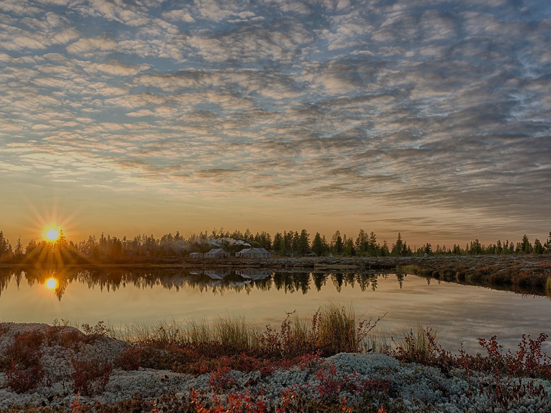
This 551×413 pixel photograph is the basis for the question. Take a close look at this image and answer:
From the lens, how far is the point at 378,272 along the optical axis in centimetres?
7430

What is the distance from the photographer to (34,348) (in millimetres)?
12462

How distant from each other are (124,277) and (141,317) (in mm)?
44423

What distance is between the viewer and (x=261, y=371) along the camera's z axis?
430 inches

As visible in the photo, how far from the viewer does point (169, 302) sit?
35.9 meters

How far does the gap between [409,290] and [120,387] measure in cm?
3857

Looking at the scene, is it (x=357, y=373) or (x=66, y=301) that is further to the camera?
(x=66, y=301)

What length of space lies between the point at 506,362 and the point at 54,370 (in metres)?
13.3

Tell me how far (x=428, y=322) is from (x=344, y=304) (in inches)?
369

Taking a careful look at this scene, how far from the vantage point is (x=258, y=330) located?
19.4 meters

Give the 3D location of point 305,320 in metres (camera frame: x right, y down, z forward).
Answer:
(1.62, 6.16, 21.00)

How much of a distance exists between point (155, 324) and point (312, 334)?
11.7 m

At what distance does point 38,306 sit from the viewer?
3386 centimetres

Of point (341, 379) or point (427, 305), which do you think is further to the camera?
point (427, 305)

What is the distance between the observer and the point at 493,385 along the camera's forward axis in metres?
9.52

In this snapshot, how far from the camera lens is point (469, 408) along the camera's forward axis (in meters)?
8.69

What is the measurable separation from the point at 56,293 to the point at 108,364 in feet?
126

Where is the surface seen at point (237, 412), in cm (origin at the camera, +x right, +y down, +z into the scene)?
(-73, 394, 743)

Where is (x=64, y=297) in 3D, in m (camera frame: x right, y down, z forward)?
(-22.31, 9.66, 40.48)

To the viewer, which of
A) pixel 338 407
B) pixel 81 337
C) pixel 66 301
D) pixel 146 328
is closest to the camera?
pixel 338 407

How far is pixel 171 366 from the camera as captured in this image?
1281 centimetres

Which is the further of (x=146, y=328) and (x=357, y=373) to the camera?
(x=146, y=328)

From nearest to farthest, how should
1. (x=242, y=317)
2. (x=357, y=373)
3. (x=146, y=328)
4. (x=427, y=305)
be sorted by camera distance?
1. (x=357, y=373)
2. (x=146, y=328)
3. (x=242, y=317)
4. (x=427, y=305)
